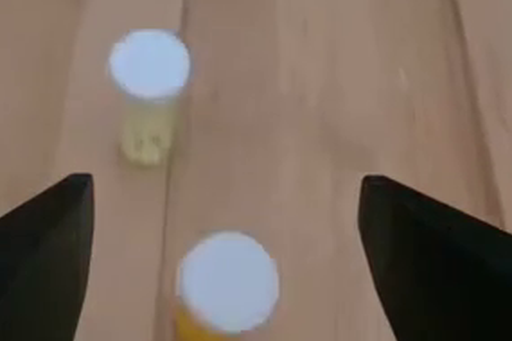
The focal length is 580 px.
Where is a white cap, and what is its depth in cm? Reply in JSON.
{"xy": [229, 273], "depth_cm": 15.7}
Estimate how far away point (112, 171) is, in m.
0.235
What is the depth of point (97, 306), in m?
0.208
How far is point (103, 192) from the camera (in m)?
0.230
